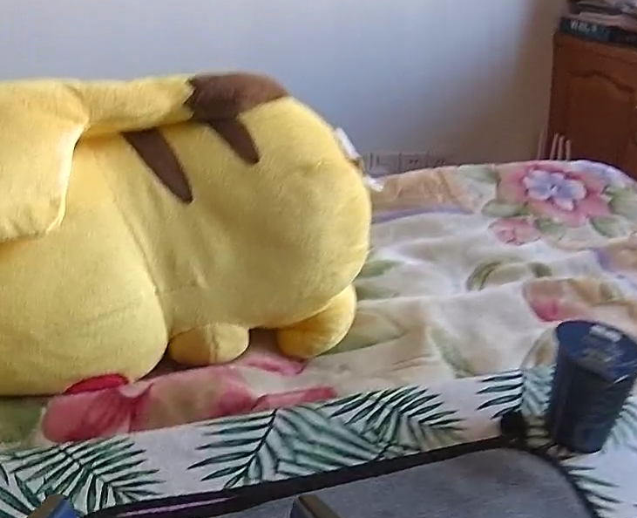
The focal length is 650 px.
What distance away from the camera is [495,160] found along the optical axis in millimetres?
1806

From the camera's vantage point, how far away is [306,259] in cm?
49.5

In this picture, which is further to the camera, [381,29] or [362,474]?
[381,29]

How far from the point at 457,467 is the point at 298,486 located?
0.096 meters

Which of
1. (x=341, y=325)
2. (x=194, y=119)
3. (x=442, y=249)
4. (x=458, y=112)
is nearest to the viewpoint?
(x=194, y=119)

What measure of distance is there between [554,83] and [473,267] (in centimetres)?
129.7

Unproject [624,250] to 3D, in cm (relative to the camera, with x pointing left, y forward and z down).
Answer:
(-39.9, 77.7, -2.4)

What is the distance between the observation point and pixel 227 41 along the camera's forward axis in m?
1.442

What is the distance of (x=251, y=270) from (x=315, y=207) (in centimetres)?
6.8

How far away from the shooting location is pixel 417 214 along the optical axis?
0.801m

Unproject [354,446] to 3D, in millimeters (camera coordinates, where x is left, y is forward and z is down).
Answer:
(-24, 385, 112)

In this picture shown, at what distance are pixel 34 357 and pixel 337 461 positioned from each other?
0.214 meters

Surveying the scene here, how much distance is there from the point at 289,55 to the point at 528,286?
3.379 ft

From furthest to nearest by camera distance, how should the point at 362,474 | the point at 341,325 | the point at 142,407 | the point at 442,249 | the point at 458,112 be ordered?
the point at 458,112 → the point at 442,249 → the point at 341,325 → the point at 142,407 → the point at 362,474

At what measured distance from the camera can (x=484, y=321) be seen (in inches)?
23.05

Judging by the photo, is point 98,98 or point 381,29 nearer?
point 98,98

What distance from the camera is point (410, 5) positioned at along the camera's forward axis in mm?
1558

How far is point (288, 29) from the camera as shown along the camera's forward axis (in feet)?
4.857

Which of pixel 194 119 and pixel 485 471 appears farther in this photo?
pixel 194 119

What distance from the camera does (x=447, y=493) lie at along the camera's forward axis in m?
0.339

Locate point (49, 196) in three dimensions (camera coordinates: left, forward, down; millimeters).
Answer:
(172, 395, -44)

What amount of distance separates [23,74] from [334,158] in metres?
1.083

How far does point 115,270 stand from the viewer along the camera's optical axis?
434mm
